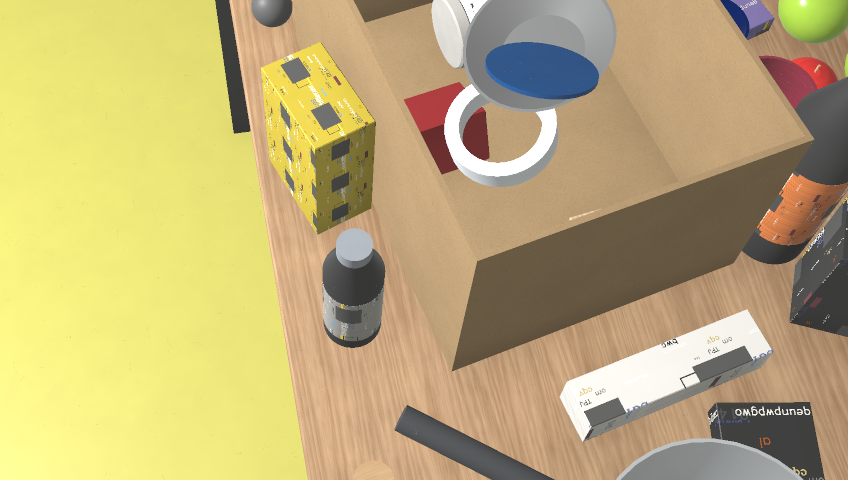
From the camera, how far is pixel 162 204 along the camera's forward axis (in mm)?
2104

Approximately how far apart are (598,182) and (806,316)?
0.235 metres

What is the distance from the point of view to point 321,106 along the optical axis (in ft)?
3.315

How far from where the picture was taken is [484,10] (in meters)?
1.088

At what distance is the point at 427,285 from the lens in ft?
3.424

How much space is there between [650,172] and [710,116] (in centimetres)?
11.8

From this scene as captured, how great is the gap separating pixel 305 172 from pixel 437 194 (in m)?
0.183

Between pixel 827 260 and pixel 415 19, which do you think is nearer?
pixel 827 260

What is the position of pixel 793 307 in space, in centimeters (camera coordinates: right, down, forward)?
(34.9, 6.4, 110.9)

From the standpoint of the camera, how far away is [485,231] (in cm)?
113.3

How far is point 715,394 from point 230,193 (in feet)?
4.066

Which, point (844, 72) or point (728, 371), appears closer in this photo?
point (728, 371)

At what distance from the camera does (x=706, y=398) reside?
107.0cm

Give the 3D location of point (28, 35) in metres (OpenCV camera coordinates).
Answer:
(-0.761, -0.393, 2.259)

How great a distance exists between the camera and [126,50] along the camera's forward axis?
2.258 metres

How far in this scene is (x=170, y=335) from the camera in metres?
1.987

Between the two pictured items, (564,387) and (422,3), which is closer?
(564,387)
